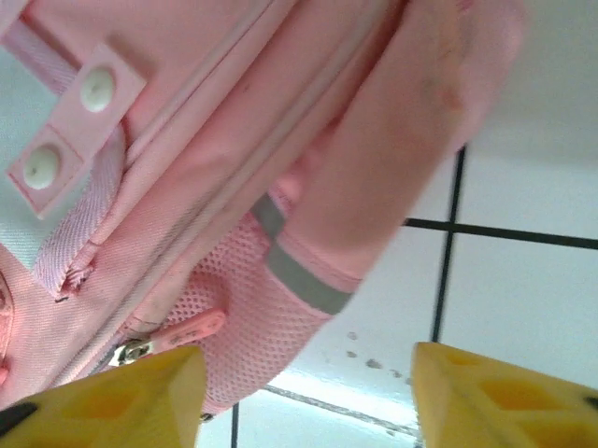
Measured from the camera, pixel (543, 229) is 14.5 cm away.
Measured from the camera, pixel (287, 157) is 12.5 cm away.
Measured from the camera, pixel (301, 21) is 11.1 cm away.
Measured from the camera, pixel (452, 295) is 16.1 cm away.
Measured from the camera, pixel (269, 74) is 11.4 cm away.
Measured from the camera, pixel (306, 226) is 12.4 cm away.
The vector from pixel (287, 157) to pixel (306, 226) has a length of 2.4 cm.
